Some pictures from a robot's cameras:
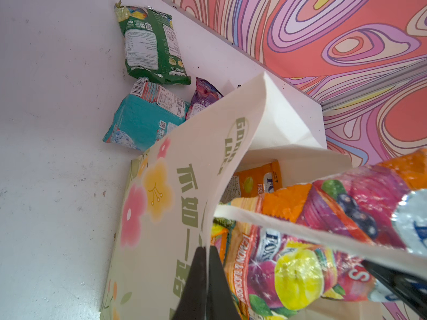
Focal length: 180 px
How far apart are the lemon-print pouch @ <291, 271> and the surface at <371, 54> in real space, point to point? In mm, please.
779 mm.
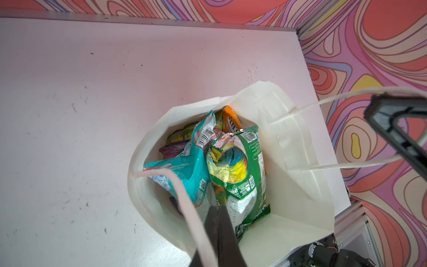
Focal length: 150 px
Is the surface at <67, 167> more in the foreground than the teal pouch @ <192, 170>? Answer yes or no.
No.
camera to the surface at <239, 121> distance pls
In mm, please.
278 mm.
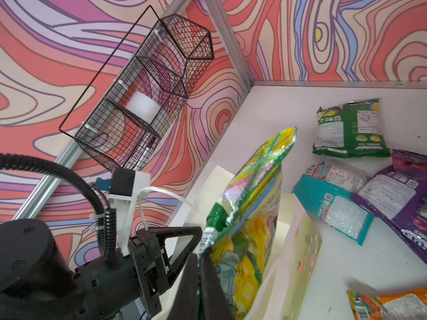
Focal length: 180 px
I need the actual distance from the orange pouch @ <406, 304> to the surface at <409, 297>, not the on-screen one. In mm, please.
10 mm.
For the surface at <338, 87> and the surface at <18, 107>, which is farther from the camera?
The surface at <338, 87>.
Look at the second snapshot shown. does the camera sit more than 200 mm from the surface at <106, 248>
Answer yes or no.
Yes.
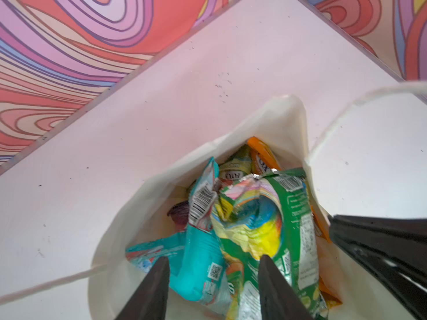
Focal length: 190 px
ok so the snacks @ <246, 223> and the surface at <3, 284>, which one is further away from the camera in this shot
The surface at <3, 284>.
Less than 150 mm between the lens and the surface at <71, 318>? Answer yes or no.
No.
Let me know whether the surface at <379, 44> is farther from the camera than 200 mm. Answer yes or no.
Yes.
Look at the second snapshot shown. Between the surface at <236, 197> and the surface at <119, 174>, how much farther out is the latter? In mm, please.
140 mm.
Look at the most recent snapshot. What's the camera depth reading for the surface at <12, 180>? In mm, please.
429 mm.
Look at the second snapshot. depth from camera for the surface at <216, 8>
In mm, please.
493 mm.
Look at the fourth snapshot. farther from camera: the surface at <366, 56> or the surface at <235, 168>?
The surface at <366, 56>.
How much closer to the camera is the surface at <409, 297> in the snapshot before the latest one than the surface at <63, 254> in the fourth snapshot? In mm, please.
78 mm.
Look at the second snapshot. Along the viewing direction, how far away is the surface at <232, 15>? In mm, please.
533 mm.
